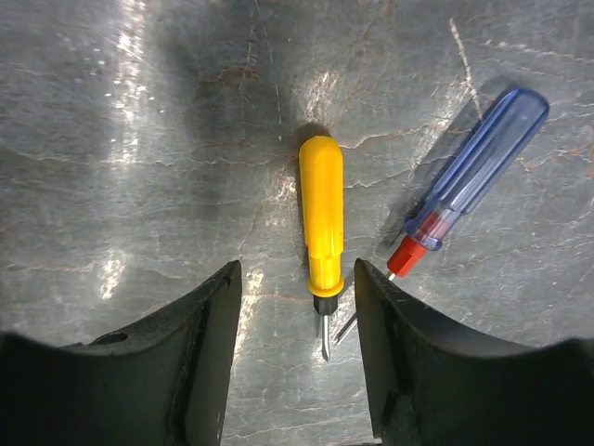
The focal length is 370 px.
How much distance separates the camera from the yellow screwdriver seen at 320,155?
1. 240 mm
2. 144 mm
3. 87 mm
Answer: 2
